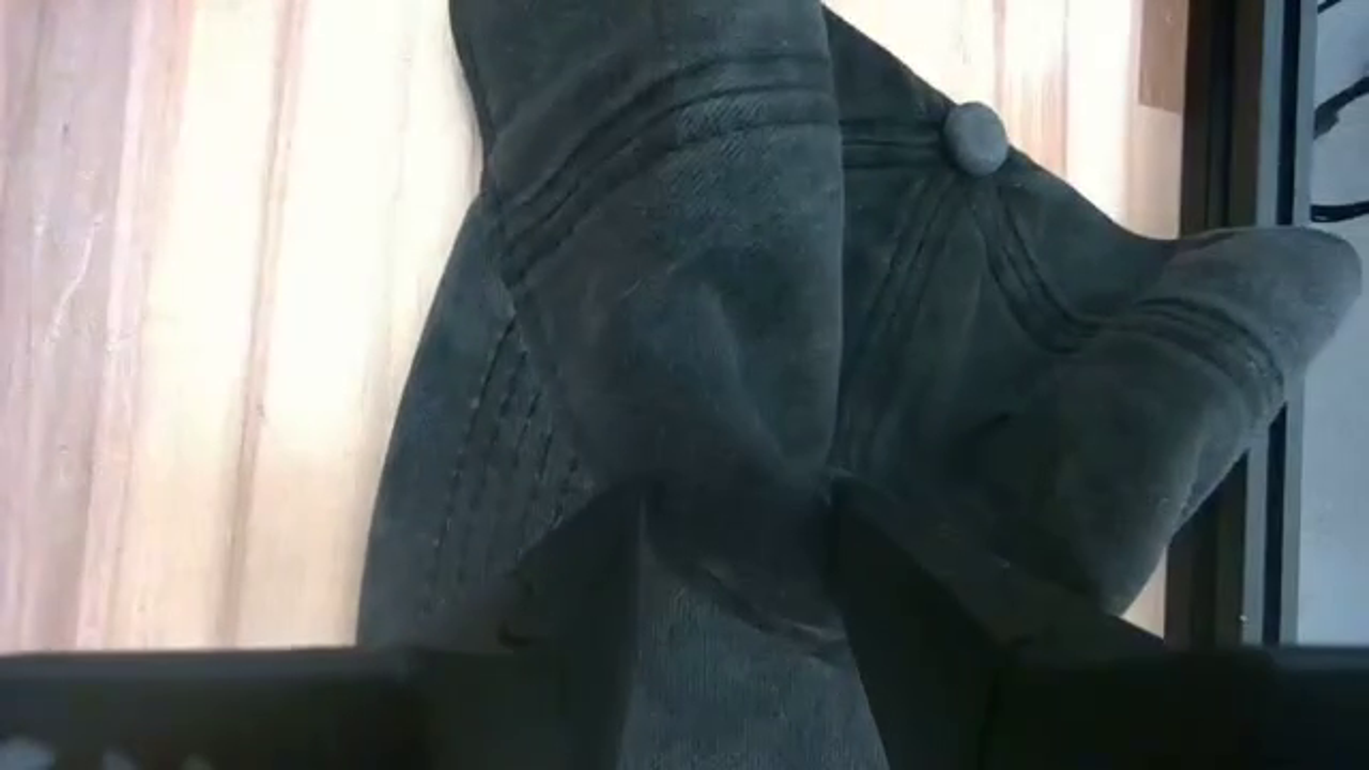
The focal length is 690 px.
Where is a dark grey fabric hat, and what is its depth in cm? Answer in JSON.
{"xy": [781, 291], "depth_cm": 12.2}
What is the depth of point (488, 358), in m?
0.13
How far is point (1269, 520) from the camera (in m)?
0.20
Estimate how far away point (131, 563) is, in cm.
13.3
